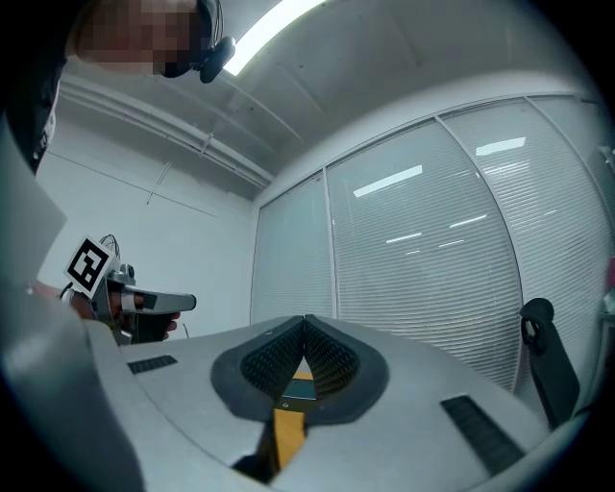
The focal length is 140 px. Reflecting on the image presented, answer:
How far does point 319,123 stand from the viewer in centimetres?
166.2

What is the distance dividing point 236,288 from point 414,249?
1.811m

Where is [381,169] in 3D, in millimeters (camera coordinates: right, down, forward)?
(566, -574, 967)

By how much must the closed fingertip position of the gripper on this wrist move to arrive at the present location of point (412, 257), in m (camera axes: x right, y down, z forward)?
(0.606, 0.014, 0.611)

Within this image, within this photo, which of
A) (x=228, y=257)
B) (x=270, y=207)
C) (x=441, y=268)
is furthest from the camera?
(x=270, y=207)

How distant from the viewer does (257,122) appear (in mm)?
1867

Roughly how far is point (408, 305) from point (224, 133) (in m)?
3.146

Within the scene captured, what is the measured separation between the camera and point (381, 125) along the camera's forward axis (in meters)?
1.032

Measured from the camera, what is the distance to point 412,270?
0.701 m

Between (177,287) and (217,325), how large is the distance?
0.589 meters

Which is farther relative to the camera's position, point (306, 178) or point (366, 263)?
point (306, 178)

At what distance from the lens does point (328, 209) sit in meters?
1.199

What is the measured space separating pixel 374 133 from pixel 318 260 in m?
1.258

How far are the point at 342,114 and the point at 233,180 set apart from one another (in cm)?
185.9

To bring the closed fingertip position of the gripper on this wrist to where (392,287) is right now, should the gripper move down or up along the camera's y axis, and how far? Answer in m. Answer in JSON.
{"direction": "down", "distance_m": 0.191}

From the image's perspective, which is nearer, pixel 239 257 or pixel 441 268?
pixel 441 268

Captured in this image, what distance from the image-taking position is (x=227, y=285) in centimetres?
158.3

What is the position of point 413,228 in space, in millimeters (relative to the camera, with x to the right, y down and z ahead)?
(632, -100, 747)

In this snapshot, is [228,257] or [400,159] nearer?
[400,159]

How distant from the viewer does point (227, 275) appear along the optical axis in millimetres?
1626

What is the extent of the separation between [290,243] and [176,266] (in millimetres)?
1266

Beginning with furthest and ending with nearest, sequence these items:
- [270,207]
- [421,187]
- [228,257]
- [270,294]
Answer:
[270,207] > [228,257] > [270,294] > [421,187]

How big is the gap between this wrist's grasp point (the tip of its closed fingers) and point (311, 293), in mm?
1048

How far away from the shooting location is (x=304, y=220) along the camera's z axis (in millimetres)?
1369

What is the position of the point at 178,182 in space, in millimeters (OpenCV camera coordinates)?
(-1697, -837, 1477)

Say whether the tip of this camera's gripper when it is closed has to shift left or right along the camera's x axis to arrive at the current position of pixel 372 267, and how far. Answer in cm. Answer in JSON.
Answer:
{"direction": "right", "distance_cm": 41.8}

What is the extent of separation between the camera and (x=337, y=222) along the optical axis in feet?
3.655
